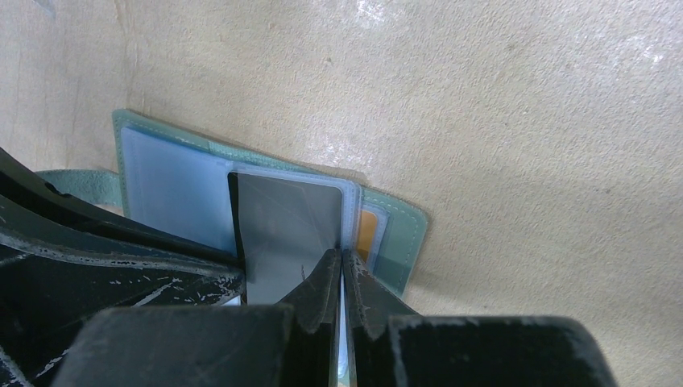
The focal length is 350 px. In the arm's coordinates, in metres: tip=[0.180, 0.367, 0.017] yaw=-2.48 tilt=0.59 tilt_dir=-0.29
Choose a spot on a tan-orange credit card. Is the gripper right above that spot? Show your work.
Tan-orange credit card: pixel (368, 218)
Going straight down, the gripper lands at: (351, 250)
Gap right in the picture: about 0.008 m
Gap up in the picture: about 0.018 m
Picture right, in the arm's axes = (cos(yaw), sin(yaw)) = (cos(-2.48), sin(-2.48)) = (-0.789, -0.614)
Picture up, in the arm's axes = (-sin(yaw), cos(yaw)) = (0.614, -0.789)
Move = gap right * picture right + gap up * picture up = 0.008 * (-0.789, -0.614) + 0.018 * (0.614, -0.789) = (0.005, -0.019) m
Target = tip + move = (0.180, 0.367) + (0.005, -0.019) = (0.185, 0.348) m
Length of the move = sqrt(0.005^2 + (-0.019)^2) = 0.01965 m
Lined up (within 0.02 m)? 0.01965 < 0.02, so yes
